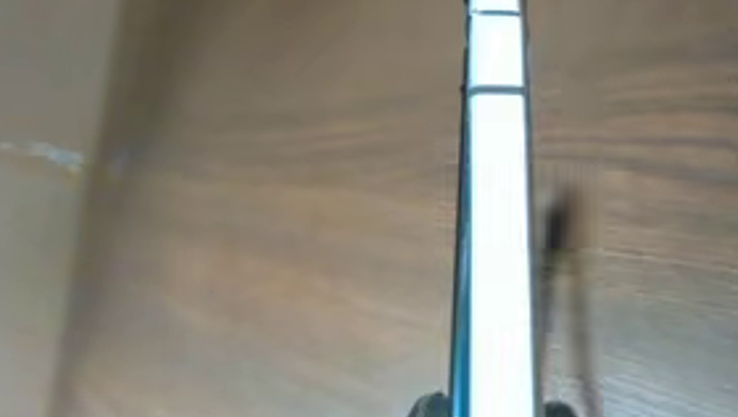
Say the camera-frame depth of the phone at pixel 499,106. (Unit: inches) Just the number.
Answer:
4.3
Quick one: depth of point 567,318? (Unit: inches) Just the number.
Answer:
11.8
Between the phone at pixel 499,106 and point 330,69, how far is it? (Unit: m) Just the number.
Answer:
0.389
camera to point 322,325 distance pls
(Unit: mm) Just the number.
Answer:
460
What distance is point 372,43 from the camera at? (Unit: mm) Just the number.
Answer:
450
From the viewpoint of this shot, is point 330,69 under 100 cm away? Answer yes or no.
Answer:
yes
